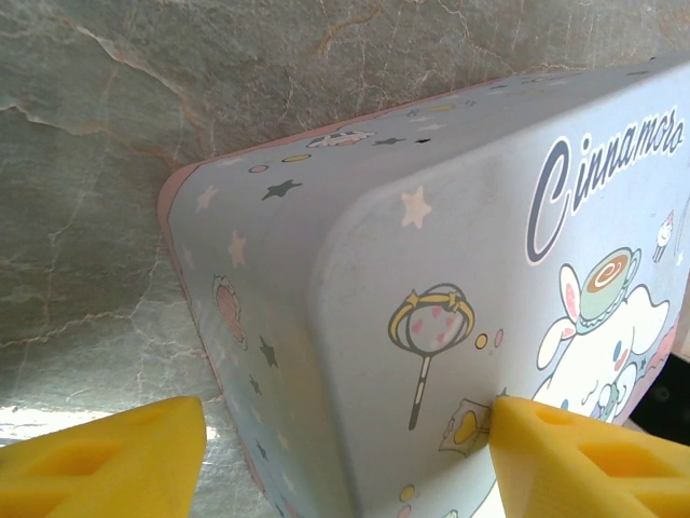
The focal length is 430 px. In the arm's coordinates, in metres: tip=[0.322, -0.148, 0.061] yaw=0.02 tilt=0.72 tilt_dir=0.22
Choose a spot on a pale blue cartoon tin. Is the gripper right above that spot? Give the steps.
Pale blue cartoon tin: at (453, 281)
Where the gripper would land: (345, 417)
Error right in the picture ~ 0.007 m
Error up in the picture ~ 0.037 m
Picture right, in the arm's axes = (cos(yaw), sin(yaw)) = (cos(0.02), sin(0.02)) = (1.000, 0.020)
Picture up, in the arm's axes = (-sin(yaw), cos(yaw)) = (-0.020, 1.000)
Move = error right * picture right + error up * picture up = 0.007 * (1.000, 0.020) + 0.037 * (-0.020, 1.000) = (0.006, 0.037) m
New position = tip + move = (0.322, -0.148) + (0.006, 0.037) = (0.328, -0.111) m
Distance to move = sqrt(0.006**2 + 0.037**2) = 0.037 m
Lined up (within 0.02 m)? 0.037 >= 0.02, so no
